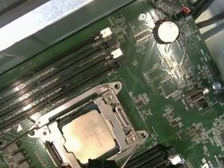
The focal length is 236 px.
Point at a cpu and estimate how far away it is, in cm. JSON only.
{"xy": [87, 138], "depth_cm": 22.7}
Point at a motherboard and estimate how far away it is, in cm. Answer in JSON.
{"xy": [177, 83], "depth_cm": 23.4}
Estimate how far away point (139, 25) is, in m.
0.227
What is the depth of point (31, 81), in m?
0.227
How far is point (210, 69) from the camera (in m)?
0.233
